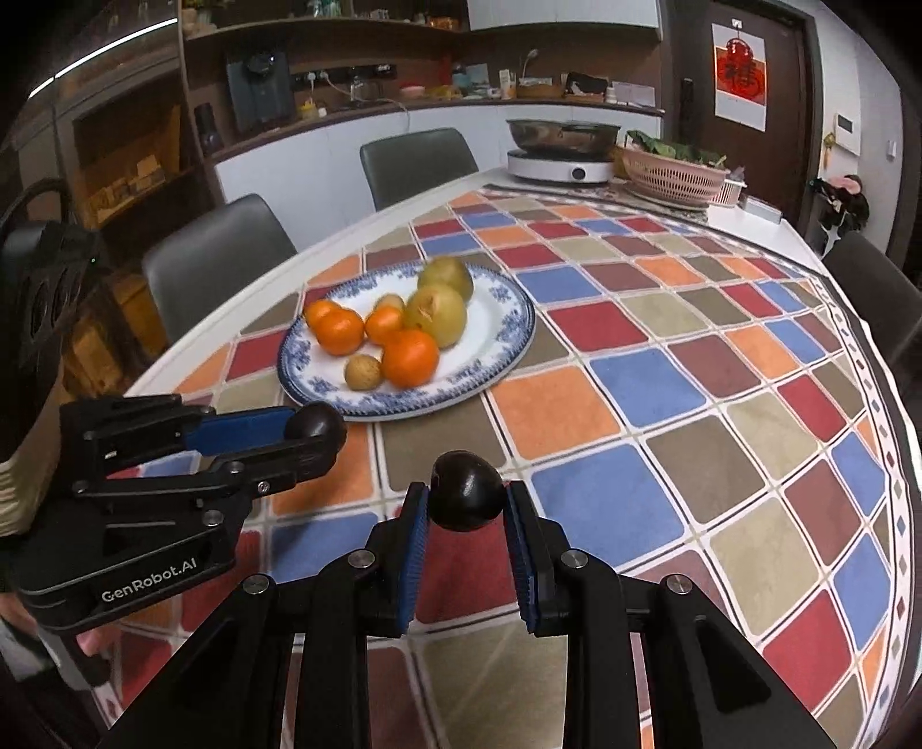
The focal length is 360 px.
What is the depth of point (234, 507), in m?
0.09
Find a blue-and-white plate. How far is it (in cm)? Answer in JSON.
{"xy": [497, 336], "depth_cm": 26.7}
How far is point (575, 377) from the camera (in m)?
0.24
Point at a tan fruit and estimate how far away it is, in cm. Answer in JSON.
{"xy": [437, 310], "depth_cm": 24.2}
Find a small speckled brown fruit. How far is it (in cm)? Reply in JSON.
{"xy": [363, 370], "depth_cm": 23.3}
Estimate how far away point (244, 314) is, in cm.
37.4
